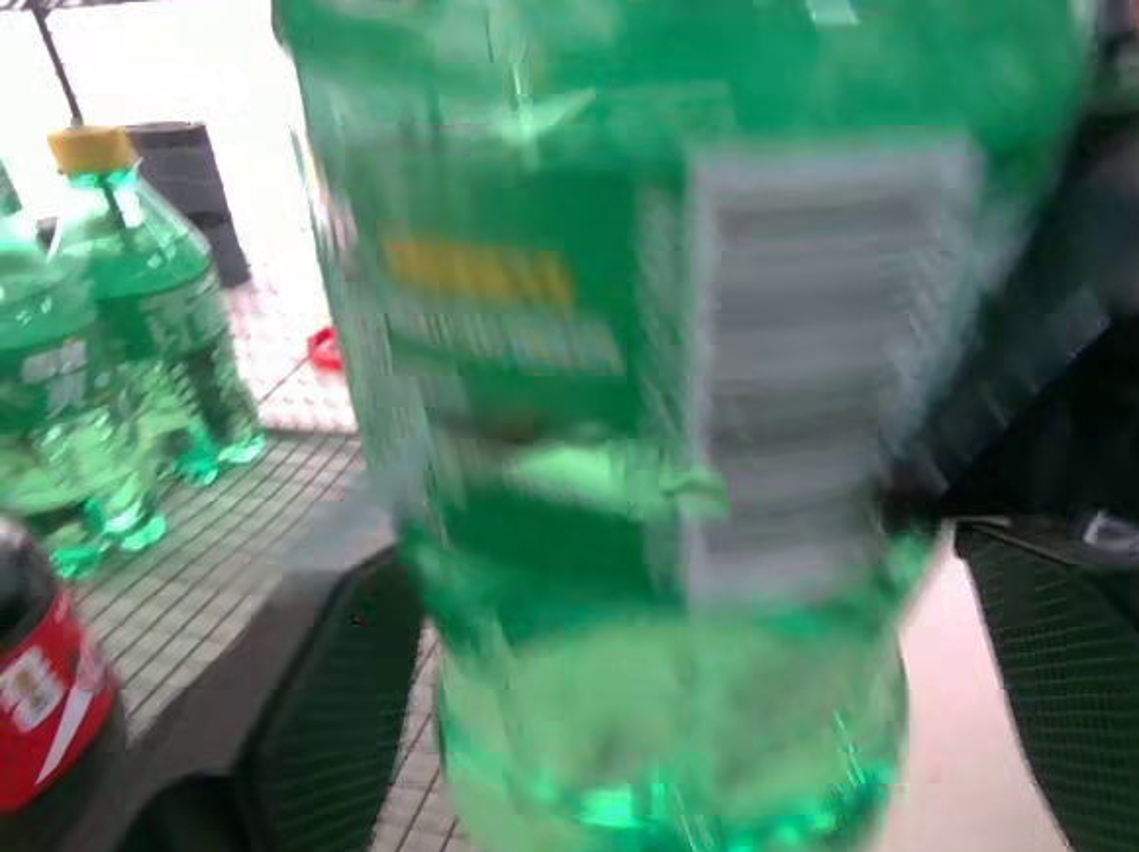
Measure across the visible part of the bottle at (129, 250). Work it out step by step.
True size ≈ 15.7 cm
Endpoints: (70, 130), (235, 463)
Size in pixels = √((235 - 70)² + (463 - 130)²) = 372 px
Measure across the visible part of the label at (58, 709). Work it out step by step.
True size ≈ 3.9 cm
Endpoints: (58, 594), (58, 778)
Size in pixels = 778 - 594 = 184 px
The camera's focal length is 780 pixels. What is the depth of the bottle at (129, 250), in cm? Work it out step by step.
Depth = focal length × true size / size in pixels = 780 × 15.7 / 372 = 32.9 cm
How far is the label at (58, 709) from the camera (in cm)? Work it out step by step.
Depth = focal length × true size / size in pixels = 780 × 3.9 / 184 = 16.5 cm
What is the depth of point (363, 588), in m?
0.076
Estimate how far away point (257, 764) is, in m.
0.058
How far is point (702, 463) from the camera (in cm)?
6.4
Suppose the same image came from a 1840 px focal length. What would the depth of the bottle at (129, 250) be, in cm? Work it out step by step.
Depth = focal length × true size / size in pixels = 1840 × 15.7 / 372 = 77.7 cm
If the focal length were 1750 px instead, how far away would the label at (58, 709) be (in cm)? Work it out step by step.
Depth = focal length × true size / size in pixels = 1750 × 3.9 / 184 = 37.1 cm
